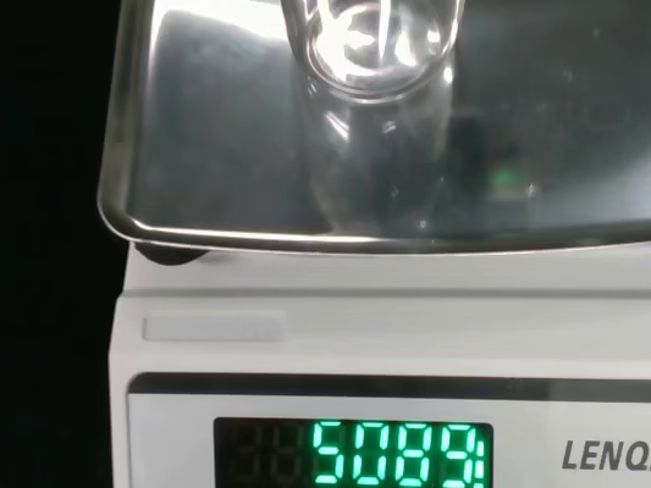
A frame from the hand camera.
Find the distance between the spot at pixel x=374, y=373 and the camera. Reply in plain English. Measured from the camera, the spot at pixel x=374, y=373 is 20.1 centimetres away.
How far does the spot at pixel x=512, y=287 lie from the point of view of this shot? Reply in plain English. The camera sees the spot at pixel x=512, y=287 at a depth of 20.5 centimetres.
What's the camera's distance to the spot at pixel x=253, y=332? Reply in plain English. From the lens, the spot at pixel x=253, y=332 is about 20.7 centimetres away.
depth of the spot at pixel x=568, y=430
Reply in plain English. The picture puts the spot at pixel x=568, y=430 at a depth of 19.9 centimetres.
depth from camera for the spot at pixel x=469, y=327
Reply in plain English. The spot at pixel x=469, y=327 sits 20.3 centimetres from the camera.
